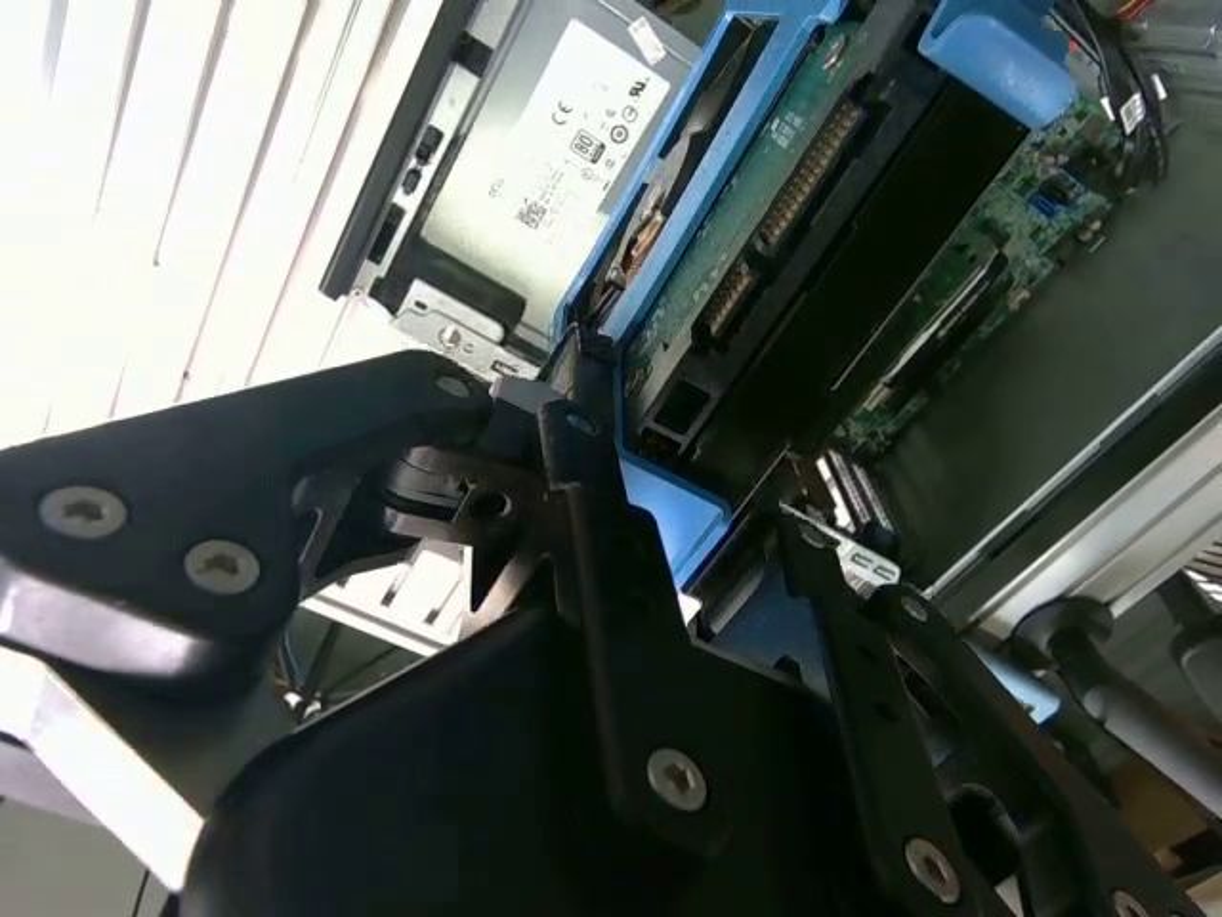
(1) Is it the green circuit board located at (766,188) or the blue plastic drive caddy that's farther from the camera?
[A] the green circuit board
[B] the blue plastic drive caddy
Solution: A
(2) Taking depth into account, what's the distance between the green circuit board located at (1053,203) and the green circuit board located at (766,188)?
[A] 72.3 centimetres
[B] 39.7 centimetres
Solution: B
